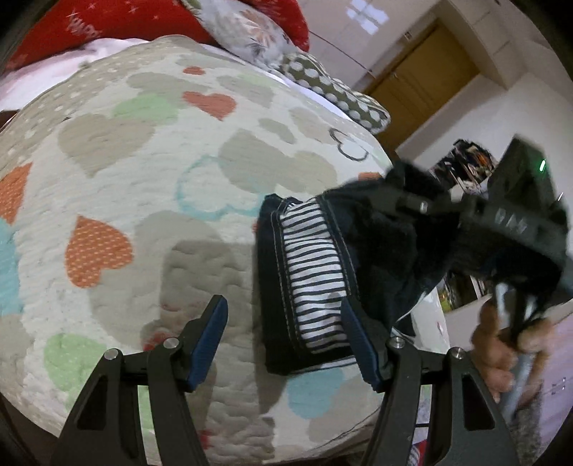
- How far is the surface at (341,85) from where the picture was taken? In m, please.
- Close to 0.591 m.
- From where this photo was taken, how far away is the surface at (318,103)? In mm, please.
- The depth is 558 mm.
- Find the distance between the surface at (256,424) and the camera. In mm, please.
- Looks like 122 mm.
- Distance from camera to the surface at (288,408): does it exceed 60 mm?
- yes
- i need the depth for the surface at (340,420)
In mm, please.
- Roughly 151 mm.
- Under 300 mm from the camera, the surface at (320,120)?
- no
